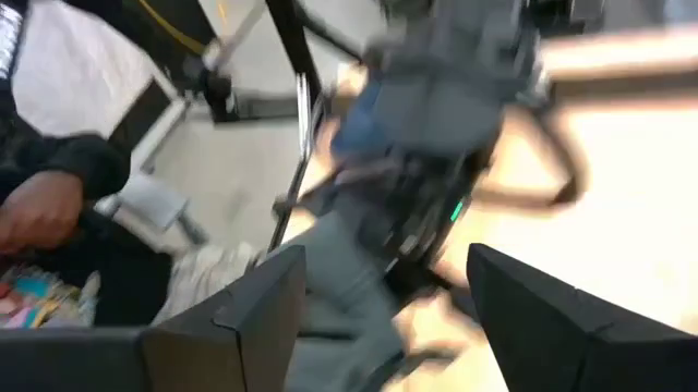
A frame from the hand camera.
1. Find the depth of the spot at (446,107). (Unit: cm)
19.7
2. Which of these is closer to the viewer: the spot at (622,156) or the spot at (169,151)?
spot at (622,156)
3. Taking 4.7 cm as the threshold, is the spot at (276,343) beyond it from the camera? (Y/N)
Y.
4. Checking: how far is the spot at (446,107) from the spot at (219,28)? (Unit: cm)
358.8
5. Q: distance between the spot at (276,343) and the spot at (169,151)? (Unit: cm)
261.6
6. How far does the spot at (166,259) lie from the point of view of this shot? (Unit: cm)
85.5
7. Could you check which is nearer to the camera, the spot at (494,222) or the spot at (219,28)?
spot at (494,222)
